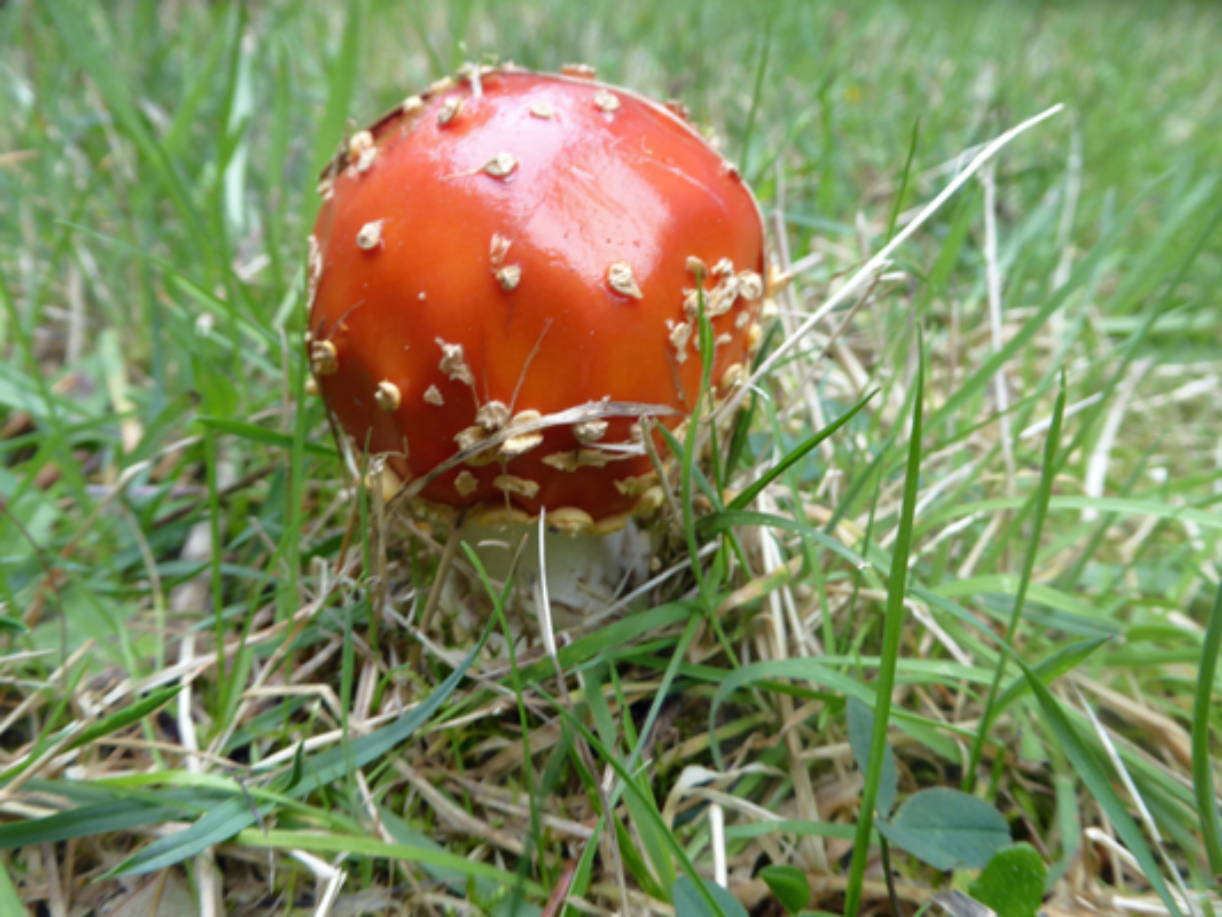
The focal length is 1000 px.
Question: the mushroom at (530, 292), width
Answer: Looks like 0.062 m.

Question: I want to know how far the green grass blade at (1023, 578) is from the mushroom at (530, 292).
Answer: It comes to 0.076 m.

Question: What depth does the camera see the mushroom at (530, 292) at?
Answer: It's 0.136 m away.

